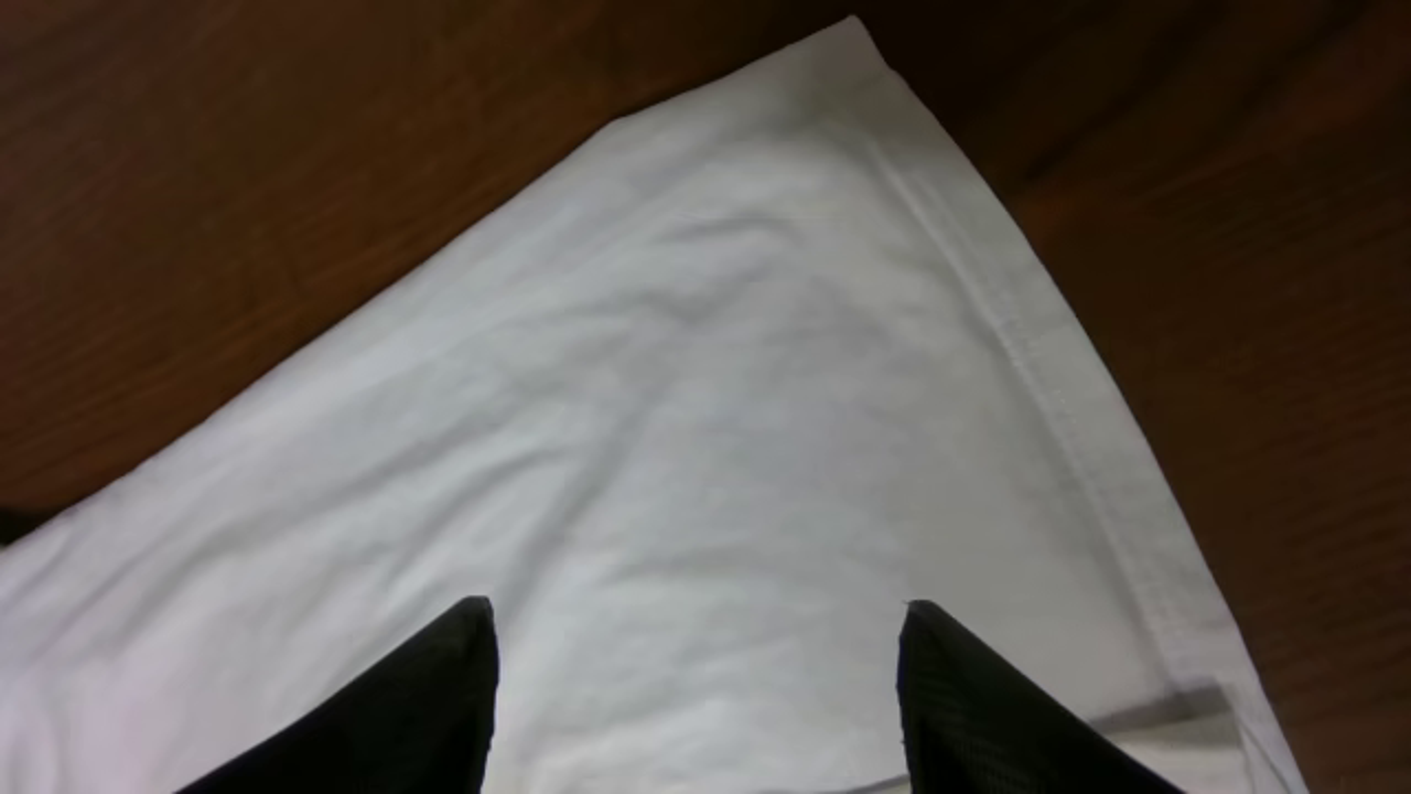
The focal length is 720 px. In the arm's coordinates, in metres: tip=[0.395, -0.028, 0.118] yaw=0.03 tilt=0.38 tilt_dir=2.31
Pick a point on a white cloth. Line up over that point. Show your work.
White cloth: pixel (717, 415)
Going straight down, the gripper lands at: (807, 450)
Gap right in the image ~ -0.028 m
Gap up in the image ~ 0.009 m
Image right, in the arm's axes = (cos(yaw), sin(yaw)) = (cos(0.03), sin(0.03)) = (1.000, 0.030)
Image up, in the arm's axes = (-sin(yaw), cos(yaw)) = (-0.030, 1.000)
Move = gap right * image right + gap up * image up = -0.028 * (1.000, 0.030) + 0.009 * (-0.030, 1.000) = (-0.028, 0.008) m
Target = tip + move = (0.395, -0.028) + (-0.028, 0.008) = (0.367, -0.020) m
Distance to move = sqrt((-0.028)**2 + 0.008**2) = 0.029 m
Lined up before moving (within 0.02 m)? 0.029 >= 0.02, so no
